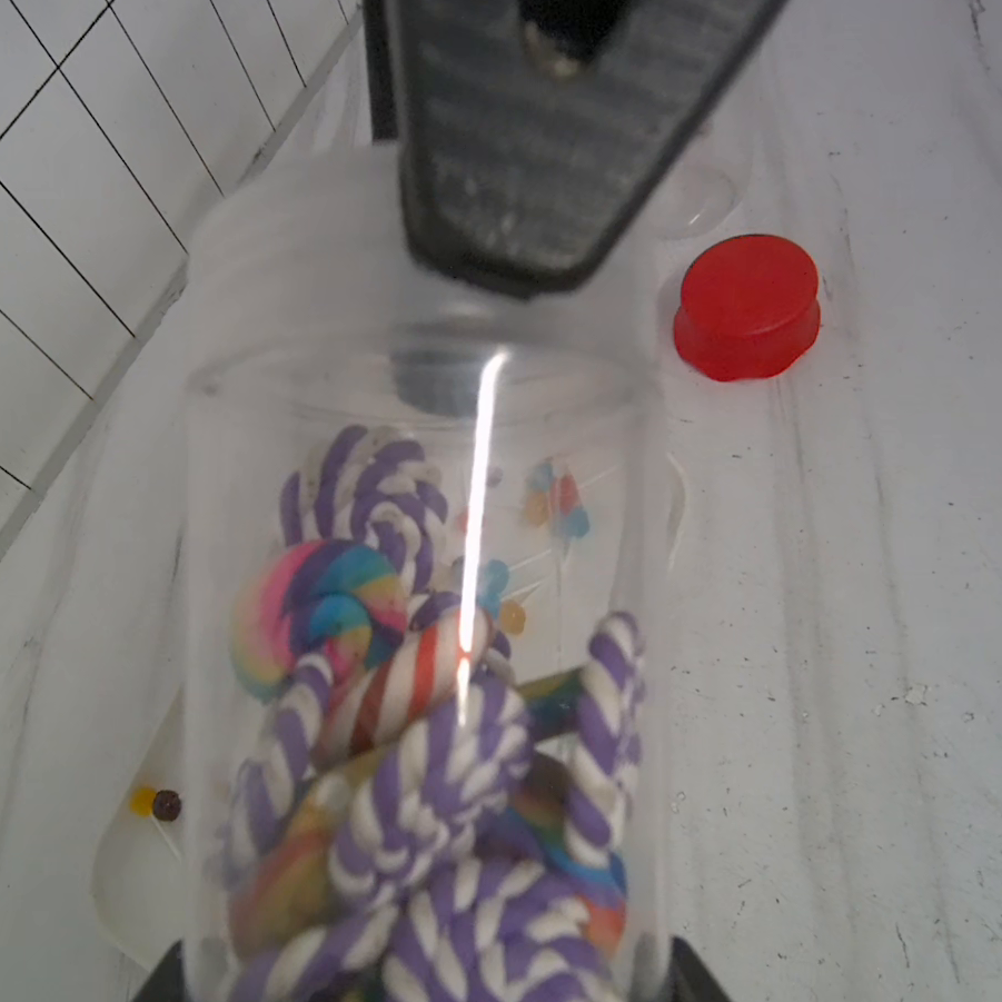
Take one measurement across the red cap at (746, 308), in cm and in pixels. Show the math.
Actual size ≈ 6.9 cm
Opposite edges: (746, 235), (746, 380)
Size in the image = 380 − 235 = 145 px
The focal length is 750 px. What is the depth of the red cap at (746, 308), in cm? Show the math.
Depth = focal length × actual size / size in the image = 750 × 6.9 / 145 = 35.7 cm
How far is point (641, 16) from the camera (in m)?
0.057
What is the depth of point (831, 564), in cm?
33.4
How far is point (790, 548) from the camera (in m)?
0.342
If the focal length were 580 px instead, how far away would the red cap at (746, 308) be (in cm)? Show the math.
Depth = focal length × actual size / size in the image = 580 × 6.9 / 145 = 27.6 cm
